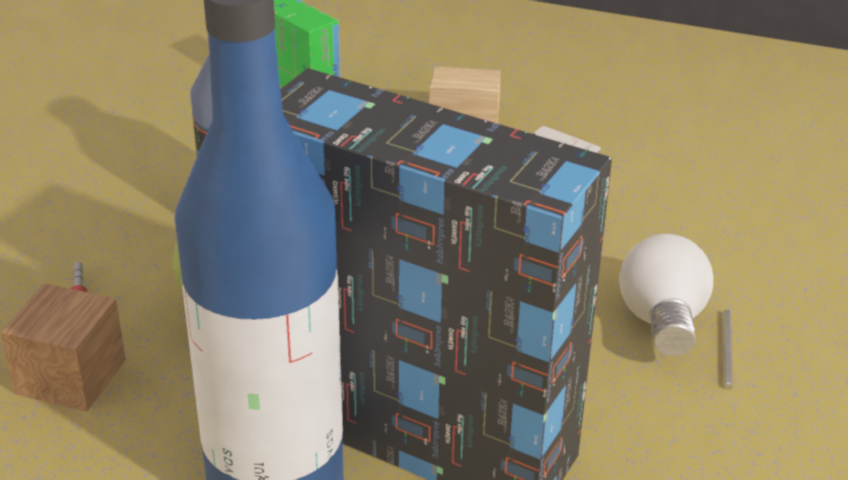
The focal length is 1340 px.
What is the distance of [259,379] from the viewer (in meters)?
0.65

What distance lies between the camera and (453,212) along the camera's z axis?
63.7cm

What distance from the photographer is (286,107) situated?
2.233 feet

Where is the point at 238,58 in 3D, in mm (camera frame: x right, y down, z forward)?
(-79, -78, 574)

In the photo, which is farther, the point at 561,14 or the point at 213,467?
the point at 561,14

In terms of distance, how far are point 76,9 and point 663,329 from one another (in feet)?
2.20

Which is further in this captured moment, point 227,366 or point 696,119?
point 696,119

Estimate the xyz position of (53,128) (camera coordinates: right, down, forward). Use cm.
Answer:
(-29.0, -8.7, 104.8)

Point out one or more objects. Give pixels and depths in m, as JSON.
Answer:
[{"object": "cube", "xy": [64, 346], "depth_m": 0.766}, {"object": "bottle", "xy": [259, 271], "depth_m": 0.613}]

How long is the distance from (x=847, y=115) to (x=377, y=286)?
548mm

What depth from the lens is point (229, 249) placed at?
608 mm

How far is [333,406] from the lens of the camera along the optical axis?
27.34 inches

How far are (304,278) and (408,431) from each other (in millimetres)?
149

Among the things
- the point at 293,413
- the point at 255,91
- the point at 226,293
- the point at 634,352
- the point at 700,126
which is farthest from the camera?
the point at 700,126

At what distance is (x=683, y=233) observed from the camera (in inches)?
37.23

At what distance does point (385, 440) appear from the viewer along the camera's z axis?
2.468ft

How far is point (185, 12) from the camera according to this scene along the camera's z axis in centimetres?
121.1

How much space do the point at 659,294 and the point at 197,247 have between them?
1.068 feet
